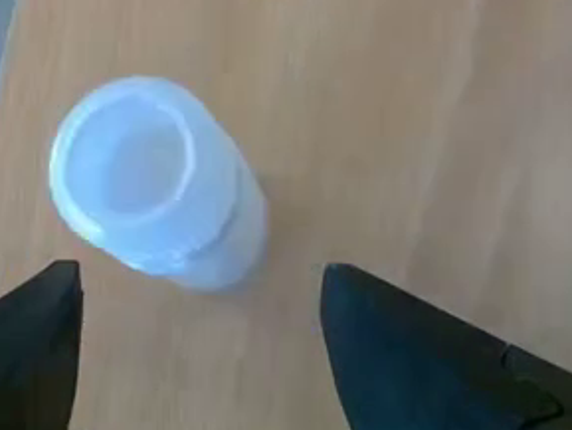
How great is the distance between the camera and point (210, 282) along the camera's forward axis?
0.146 metres

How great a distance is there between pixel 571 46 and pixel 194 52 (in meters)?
0.088

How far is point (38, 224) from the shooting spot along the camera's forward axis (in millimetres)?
167

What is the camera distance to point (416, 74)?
16.0cm

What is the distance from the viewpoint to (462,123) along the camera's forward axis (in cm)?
15.6

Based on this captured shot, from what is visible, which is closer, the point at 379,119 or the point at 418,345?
the point at 418,345

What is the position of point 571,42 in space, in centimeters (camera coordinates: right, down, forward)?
(6.3, -3.9, 15.7)

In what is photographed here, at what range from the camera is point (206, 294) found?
0.157m

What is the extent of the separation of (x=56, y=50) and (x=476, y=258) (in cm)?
12.3

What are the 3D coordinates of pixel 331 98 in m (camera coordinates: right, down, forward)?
(0.010, -0.029, 0.160)

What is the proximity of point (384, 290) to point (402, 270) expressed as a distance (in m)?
0.053

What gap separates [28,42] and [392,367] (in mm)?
146

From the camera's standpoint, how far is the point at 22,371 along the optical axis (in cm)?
6.6

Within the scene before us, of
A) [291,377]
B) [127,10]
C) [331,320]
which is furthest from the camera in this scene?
[127,10]

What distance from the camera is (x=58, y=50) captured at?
0.176 m

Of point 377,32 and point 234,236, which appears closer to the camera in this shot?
point 234,236

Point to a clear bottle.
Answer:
(159, 187)

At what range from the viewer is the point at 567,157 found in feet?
0.496
